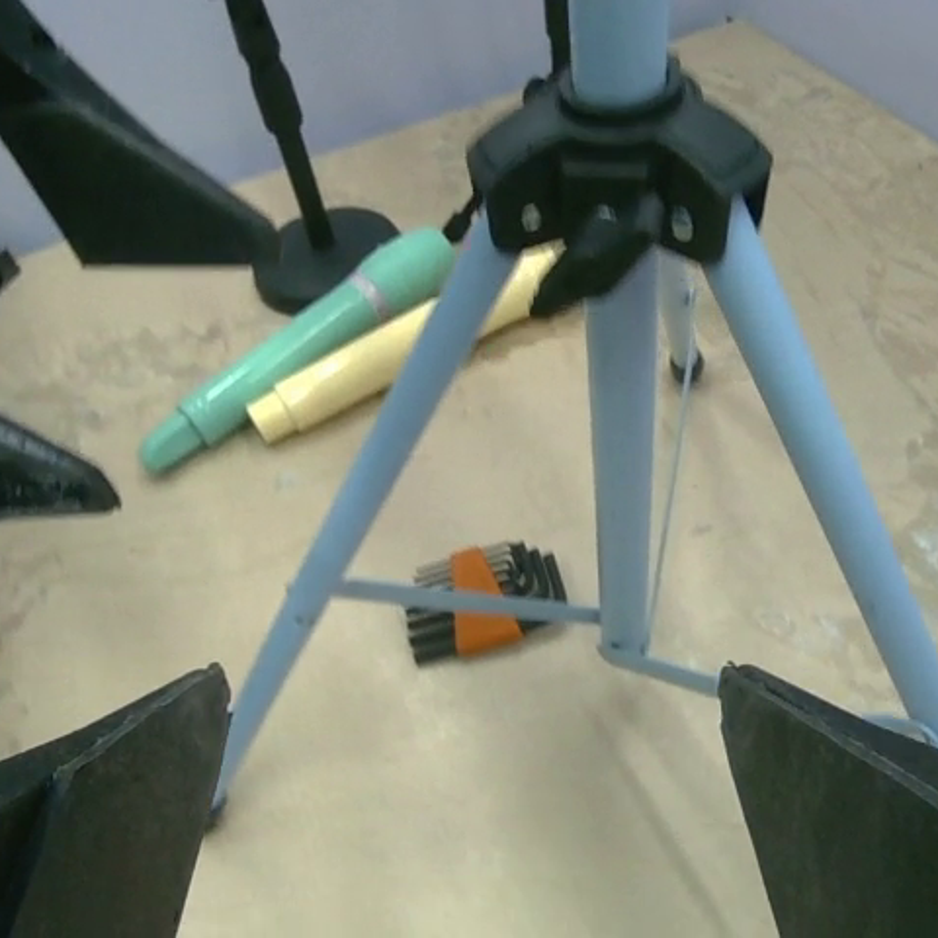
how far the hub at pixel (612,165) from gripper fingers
The gap is 0.104 m.
